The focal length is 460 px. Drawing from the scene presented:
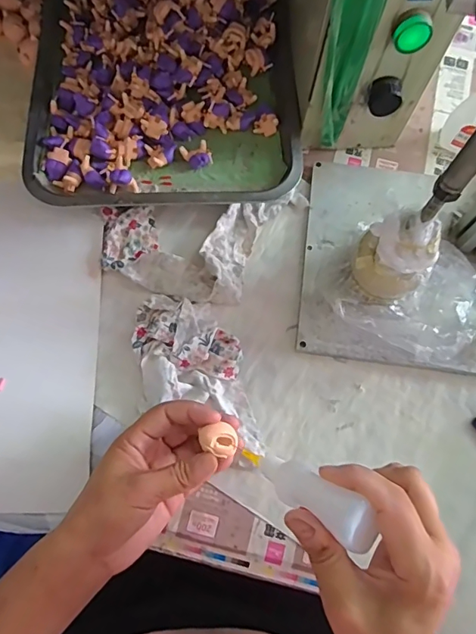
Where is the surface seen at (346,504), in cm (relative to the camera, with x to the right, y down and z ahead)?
(6.0, 10.3, 25.3)

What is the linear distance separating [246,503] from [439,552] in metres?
0.171

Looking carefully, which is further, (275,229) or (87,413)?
(275,229)

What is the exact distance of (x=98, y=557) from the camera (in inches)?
12.28

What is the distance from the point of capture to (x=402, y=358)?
40.7cm

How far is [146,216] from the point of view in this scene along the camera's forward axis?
0.435m

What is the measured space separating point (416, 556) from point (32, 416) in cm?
31.0

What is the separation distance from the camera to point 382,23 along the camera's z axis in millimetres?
347

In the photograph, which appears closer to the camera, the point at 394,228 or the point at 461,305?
the point at 394,228

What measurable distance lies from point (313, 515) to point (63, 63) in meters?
0.486

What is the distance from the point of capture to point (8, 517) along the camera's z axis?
374mm

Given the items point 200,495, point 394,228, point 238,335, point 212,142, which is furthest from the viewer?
point 212,142

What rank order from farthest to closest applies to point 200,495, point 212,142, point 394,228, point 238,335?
point 212,142, point 238,335, point 200,495, point 394,228

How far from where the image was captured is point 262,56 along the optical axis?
0.475 m

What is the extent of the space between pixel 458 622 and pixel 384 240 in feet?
0.979

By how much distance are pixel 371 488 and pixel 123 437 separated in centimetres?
19.0

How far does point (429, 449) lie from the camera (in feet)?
1.288

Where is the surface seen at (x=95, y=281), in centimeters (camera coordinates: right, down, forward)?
(-13.3, -3.3, 42.6)

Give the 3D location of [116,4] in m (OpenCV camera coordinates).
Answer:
(-0.127, -0.326, 0.475)

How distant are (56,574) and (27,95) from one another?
1.421ft

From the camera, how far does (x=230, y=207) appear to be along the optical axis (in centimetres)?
45.1

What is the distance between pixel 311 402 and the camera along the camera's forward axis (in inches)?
15.91

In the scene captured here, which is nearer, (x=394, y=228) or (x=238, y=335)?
(x=394, y=228)
